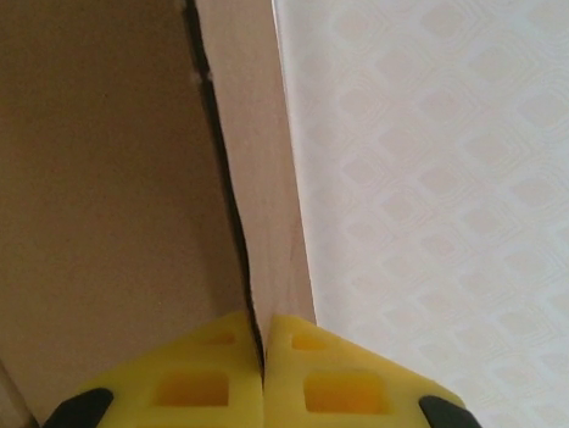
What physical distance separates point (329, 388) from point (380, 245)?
1.318 ft

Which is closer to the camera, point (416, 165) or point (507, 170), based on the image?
point (507, 170)

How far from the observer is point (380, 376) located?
7.0cm

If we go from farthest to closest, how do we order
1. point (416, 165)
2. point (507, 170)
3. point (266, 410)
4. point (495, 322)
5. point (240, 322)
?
1. point (495, 322)
2. point (416, 165)
3. point (507, 170)
4. point (240, 322)
5. point (266, 410)

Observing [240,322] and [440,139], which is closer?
[240,322]

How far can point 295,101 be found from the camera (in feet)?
1.425

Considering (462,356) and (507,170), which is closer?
(507,170)

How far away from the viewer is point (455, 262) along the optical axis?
432 mm

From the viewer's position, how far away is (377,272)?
483mm

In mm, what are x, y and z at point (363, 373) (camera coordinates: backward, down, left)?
(-71, 23, -12)

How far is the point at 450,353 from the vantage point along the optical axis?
482mm

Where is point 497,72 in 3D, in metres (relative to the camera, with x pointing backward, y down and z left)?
(-0.342, -0.101, -0.152)

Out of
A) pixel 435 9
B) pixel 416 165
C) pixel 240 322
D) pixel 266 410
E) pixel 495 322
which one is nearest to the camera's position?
pixel 266 410

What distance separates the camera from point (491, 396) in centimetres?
48.2

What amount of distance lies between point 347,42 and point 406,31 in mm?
49

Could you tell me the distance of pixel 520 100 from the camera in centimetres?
34.3

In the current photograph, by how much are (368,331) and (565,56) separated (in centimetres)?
32.5

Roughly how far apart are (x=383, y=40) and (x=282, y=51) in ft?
0.296

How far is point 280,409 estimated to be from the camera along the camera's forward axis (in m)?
0.062

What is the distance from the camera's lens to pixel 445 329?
18.61 inches

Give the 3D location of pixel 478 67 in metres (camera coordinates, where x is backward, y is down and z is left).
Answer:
(-0.347, -0.106, -0.140)

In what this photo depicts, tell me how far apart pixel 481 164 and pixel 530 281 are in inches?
4.28

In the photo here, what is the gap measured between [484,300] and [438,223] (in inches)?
3.25
